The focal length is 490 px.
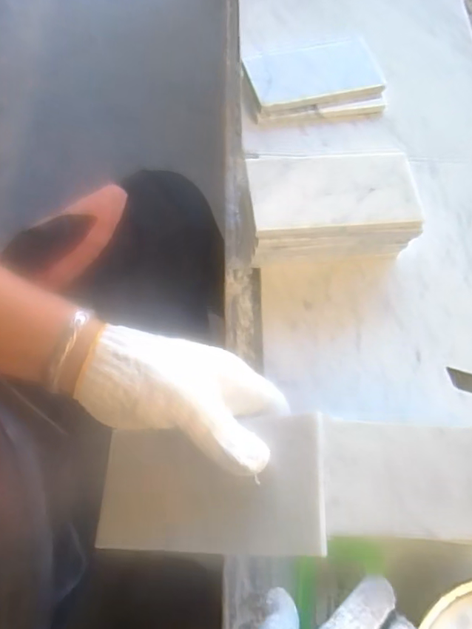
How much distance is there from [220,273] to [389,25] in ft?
1.295

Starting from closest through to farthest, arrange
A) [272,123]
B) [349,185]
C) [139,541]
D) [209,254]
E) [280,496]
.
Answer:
[280,496]
[139,541]
[349,185]
[209,254]
[272,123]

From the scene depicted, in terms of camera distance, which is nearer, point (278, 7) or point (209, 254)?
point (209, 254)

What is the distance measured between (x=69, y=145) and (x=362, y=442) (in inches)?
59.37

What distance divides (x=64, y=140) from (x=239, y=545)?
1.552m

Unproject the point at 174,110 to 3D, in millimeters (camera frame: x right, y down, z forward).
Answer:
(-199, -657, 1583)

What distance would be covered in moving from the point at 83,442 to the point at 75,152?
1312 mm

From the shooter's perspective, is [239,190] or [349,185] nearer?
[349,185]

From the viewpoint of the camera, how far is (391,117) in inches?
22.81

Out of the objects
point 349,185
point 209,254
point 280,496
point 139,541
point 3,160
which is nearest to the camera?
point 280,496

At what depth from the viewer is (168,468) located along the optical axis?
309 mm

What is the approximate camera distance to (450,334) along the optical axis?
0.470 m

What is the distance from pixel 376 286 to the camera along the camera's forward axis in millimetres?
477

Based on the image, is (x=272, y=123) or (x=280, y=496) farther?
(x=272, y=123)

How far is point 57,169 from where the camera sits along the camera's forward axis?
154.8cm

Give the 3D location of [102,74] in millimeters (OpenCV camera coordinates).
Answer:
(-465, -835, 1708)

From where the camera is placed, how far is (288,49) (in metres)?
0.598

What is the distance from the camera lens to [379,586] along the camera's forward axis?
325 millimetres

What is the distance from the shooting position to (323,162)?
0.457 m

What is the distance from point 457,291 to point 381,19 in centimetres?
37.3

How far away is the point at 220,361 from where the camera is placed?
313 millimetres

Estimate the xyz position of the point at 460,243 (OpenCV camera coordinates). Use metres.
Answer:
(0.234, -0.074, 0.511)

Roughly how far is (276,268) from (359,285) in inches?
3.24
